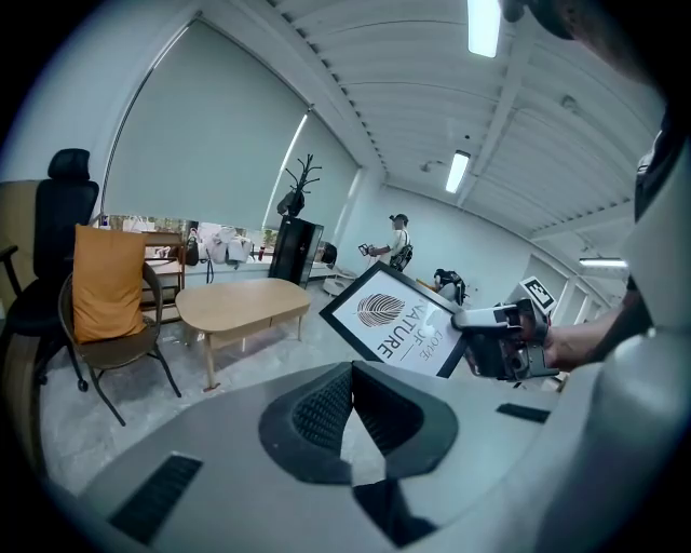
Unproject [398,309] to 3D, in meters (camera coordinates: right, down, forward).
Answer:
(0.075, 0.045, 0.238)

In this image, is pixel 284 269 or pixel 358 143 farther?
pixel 358 143

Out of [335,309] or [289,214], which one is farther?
[289,214]

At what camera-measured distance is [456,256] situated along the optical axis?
328.4 centimetres

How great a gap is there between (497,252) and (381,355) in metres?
4.32

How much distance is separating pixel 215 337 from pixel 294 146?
2.26 meters

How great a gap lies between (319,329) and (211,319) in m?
1.19

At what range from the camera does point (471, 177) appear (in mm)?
1997

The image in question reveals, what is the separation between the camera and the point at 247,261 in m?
1.75

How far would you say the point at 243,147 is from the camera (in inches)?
48.35

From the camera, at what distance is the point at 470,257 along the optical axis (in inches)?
124.30

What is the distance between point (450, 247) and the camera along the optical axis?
10.910ft

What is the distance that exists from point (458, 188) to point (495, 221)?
120.8 cm

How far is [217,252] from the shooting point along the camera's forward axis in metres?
1.37

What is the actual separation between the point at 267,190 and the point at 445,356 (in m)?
2.26

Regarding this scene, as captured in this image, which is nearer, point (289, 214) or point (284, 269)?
point (289, 214)

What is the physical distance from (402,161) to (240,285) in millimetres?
3585

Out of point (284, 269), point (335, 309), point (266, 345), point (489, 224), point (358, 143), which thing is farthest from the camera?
point (489, 224)

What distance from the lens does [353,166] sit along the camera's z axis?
290.7 cm

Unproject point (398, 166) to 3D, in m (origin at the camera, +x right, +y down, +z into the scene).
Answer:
(1.101, -2.495, 3.096)

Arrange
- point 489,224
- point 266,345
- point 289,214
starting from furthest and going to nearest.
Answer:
point 489,224
point 289,214
point 266,345

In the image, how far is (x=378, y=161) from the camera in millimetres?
3078

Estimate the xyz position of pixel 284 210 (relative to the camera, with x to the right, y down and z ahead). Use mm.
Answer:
(-702, -761, 1631)
